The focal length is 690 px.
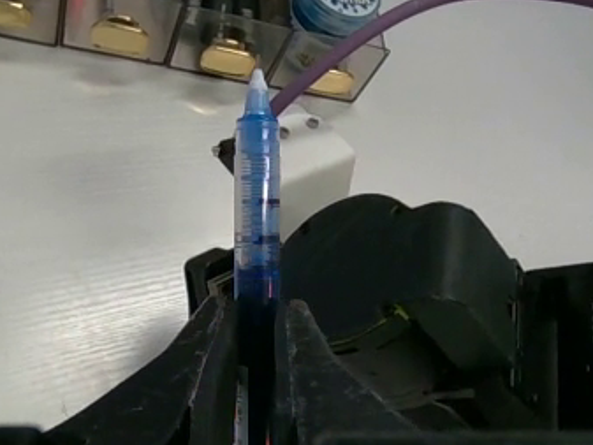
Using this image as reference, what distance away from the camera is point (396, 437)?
3.4 centimetres

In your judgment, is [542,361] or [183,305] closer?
[542,361]

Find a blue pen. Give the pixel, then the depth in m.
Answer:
[256,247], 0.142 m

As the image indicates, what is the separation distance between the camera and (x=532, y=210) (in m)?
0.595

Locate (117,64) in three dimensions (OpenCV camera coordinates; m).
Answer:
(-0.133, -0.117, 0.509)

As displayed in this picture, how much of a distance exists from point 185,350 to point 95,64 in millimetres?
437

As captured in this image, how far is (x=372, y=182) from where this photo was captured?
54.4 centimetres

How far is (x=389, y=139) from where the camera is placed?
573 mm

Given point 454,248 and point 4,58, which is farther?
point 4,58

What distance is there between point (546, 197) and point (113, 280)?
0.384m

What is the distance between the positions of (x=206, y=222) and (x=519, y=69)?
1.251 feet

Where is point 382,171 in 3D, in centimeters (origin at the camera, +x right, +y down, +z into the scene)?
(6.9, -4.1, 55.3)

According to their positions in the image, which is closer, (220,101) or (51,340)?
(51,340)

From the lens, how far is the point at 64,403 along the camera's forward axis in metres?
0.384

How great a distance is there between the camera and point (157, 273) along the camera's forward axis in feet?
1.451

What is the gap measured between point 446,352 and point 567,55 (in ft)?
1.954

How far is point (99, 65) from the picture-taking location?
50.3cm

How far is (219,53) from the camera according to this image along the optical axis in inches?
19.47
